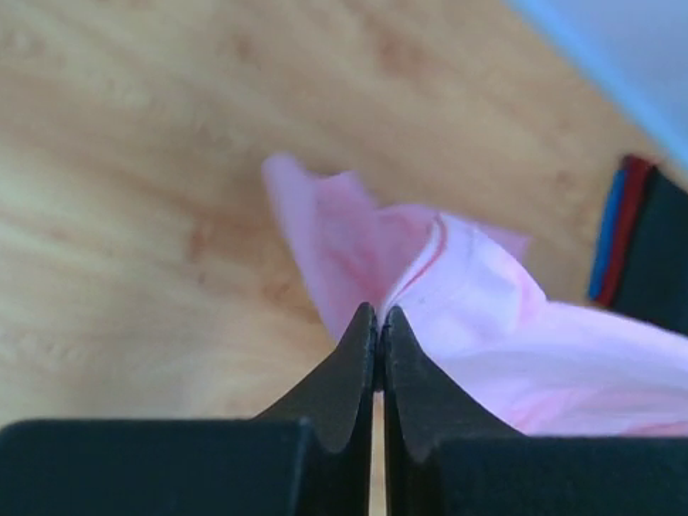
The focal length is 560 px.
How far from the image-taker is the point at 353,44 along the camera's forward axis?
557 mm

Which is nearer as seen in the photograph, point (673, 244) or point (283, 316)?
point (283, 316)

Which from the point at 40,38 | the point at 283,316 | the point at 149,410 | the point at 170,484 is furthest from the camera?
the point at 283,316

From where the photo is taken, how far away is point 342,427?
7.4 centimetres

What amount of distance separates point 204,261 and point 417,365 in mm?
412

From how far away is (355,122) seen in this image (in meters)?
0.561

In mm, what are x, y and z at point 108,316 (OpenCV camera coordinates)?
(-187, 47, 455)

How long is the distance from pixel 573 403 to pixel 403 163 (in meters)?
0.402

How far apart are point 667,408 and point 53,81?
0.455 meters

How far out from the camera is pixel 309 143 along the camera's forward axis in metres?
0.536

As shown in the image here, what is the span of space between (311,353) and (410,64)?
0.325m

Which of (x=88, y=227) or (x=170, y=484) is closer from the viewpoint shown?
(x=170, y=484)

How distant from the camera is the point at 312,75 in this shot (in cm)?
53.6

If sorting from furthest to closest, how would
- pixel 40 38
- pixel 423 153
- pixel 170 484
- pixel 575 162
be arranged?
pixel 575 162, pixel 423 153, pixel 40 38, pixel 170 484

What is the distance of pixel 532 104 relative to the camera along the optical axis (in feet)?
2.264

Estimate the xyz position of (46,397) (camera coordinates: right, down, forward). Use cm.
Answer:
(-22.5, 10.5, 43.6)

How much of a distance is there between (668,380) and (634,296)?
59.0cm

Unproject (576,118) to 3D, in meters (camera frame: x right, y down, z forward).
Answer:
(0.321, -0.193, 0.736)

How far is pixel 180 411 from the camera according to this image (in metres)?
0.486

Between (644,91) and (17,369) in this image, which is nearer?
(17,369)

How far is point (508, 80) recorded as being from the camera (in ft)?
2.192

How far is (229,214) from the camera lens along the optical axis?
500 millimetres

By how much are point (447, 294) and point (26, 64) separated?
1.241 ft
